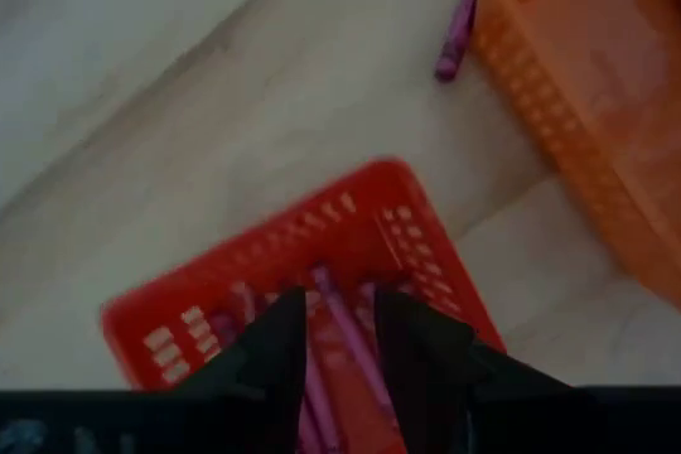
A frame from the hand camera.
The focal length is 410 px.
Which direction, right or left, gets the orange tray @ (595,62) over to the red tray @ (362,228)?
left
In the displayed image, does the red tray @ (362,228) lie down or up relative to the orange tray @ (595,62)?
down
